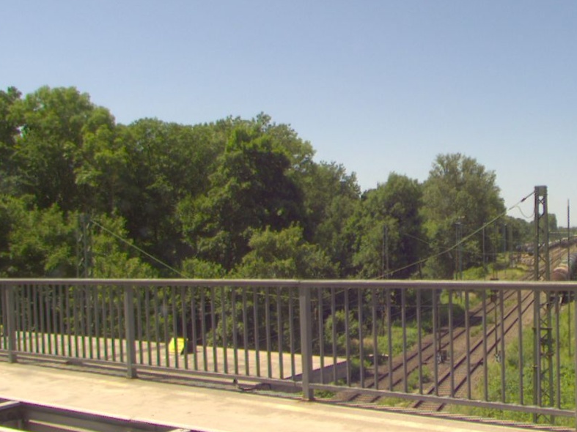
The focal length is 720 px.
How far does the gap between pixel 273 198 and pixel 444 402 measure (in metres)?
36.6

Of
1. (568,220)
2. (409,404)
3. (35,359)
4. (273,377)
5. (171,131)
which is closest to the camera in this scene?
(273,377)

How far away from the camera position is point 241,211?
71.3 metres

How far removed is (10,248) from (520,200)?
39046 mm

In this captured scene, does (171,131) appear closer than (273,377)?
No

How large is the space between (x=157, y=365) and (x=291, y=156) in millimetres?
69038

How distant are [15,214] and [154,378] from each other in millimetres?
49029

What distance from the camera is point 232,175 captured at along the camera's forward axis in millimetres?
69886

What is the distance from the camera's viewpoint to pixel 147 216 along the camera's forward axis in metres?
75.8

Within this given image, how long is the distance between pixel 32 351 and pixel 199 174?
2600 inches

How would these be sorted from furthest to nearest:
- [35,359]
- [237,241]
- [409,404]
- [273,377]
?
[237,241]
[409,404]
[35,359]
[273,377]

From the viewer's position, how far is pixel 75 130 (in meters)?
67.4

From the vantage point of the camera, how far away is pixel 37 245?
50.9 m

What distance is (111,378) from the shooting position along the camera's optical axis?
7623 millimetres

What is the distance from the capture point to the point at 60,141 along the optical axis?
66.3 m

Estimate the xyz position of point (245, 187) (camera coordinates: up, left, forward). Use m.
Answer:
(2.46, 3.70, 67.90)

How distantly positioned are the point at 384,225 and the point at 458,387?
23935 millimetres

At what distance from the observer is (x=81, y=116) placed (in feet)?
221

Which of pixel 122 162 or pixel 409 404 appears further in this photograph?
pixel 122 162

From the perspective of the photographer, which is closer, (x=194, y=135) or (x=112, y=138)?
(x=112, y=138)

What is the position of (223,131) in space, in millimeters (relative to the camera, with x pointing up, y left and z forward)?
(8874, 6850, 82058)

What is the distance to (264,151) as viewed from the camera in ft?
234

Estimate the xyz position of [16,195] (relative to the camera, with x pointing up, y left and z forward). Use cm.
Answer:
(152, 2188, 6271)
